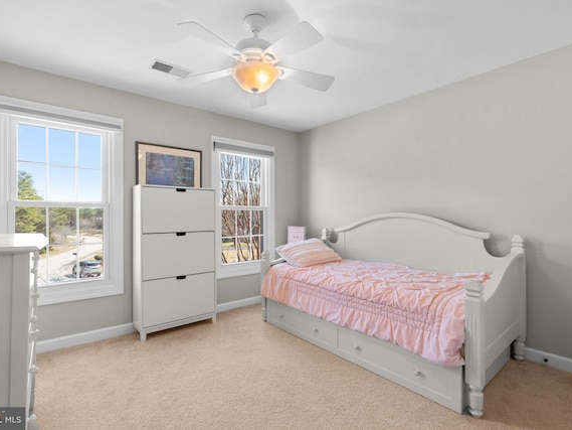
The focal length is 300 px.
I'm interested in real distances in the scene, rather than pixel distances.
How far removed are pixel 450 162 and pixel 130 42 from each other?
2.87 m

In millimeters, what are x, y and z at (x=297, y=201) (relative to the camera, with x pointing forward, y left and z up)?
(4420, -158, 191)

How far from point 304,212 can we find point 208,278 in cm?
177

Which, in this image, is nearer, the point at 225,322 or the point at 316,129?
the point at 225,322

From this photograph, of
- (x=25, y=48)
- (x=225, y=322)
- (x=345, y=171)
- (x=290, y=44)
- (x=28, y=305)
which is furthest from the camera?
(x=345, y=171)

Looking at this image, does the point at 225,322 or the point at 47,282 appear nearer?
the point at 47,282

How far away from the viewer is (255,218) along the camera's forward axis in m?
4.10

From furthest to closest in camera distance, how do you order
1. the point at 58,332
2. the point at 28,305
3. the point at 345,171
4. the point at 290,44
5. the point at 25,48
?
the point at 345,171
the point at 58,332
the point at 25,48
the point at 290,44
the point at 28,305

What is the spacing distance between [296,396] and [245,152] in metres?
2.78

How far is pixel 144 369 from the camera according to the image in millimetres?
2253

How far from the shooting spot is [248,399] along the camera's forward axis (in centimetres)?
190

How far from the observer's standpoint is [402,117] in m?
3.25

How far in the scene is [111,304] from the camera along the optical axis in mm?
2868

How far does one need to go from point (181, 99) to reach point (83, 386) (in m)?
2.66

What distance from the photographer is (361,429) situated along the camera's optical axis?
1.64m

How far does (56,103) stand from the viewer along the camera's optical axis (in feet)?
8.41

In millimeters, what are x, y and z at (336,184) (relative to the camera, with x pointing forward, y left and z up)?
(3952, -649, 392)

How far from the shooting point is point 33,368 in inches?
57.8

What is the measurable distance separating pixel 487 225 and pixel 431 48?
153 cm

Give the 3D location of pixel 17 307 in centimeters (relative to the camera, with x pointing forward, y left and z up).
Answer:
(112, 102, -35)

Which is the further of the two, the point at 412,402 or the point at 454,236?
the point at 454,236

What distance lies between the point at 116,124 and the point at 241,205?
1.68 m

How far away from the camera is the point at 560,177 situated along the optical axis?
2.31m
